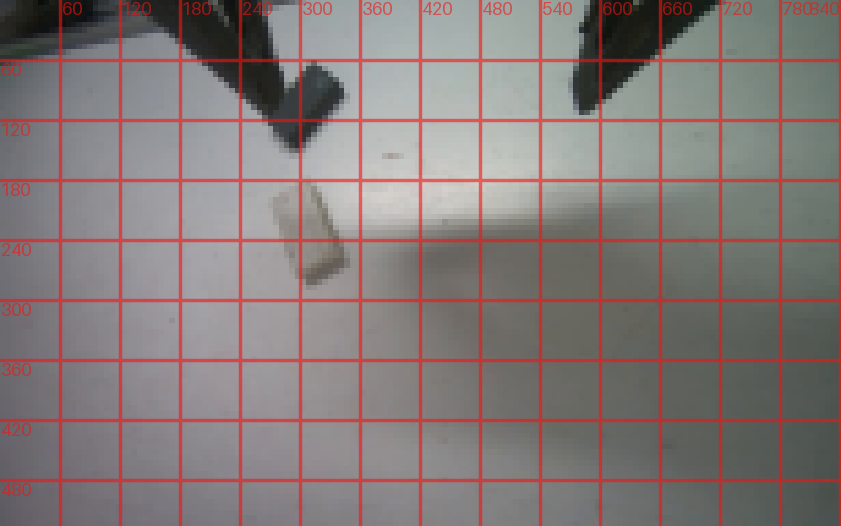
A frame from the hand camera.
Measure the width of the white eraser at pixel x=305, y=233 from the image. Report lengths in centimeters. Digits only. 2.6
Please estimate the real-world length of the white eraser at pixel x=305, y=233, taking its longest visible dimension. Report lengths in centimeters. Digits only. 4.9
